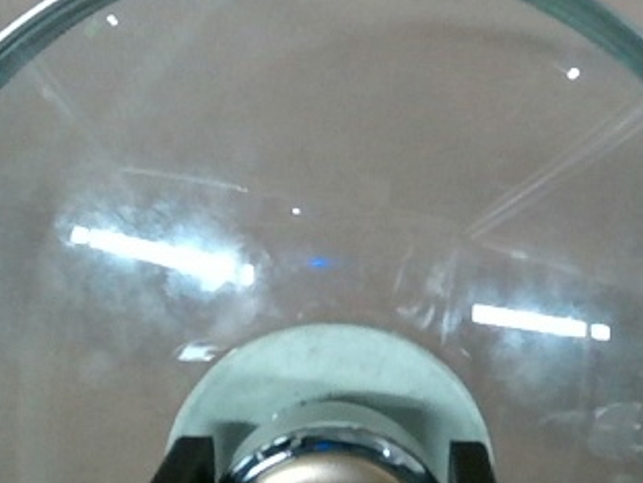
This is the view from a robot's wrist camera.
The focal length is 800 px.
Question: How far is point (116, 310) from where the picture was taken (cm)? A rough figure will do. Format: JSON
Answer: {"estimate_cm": 27}

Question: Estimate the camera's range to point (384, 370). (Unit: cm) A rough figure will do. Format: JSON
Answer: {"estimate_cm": 16}

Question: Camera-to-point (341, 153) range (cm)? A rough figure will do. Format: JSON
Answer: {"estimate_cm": 28}

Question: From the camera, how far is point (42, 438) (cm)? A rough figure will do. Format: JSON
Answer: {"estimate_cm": 27}

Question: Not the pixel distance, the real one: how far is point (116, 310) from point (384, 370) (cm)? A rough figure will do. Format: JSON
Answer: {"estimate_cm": 14}

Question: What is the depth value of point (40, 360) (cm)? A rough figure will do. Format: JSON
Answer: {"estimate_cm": 26}

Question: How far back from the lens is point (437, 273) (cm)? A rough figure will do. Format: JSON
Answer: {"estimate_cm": 28}

